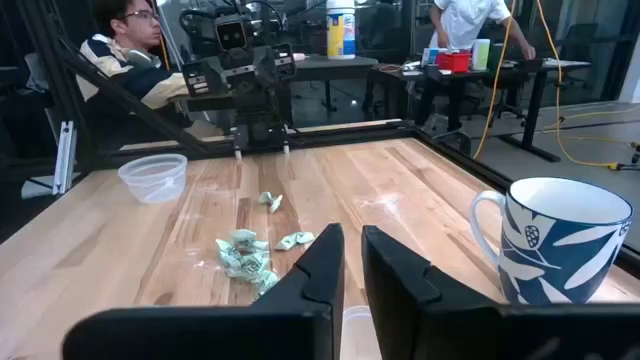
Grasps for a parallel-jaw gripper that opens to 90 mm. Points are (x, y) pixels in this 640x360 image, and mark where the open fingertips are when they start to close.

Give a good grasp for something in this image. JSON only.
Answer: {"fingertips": [[204, 254], [277, 237]]}

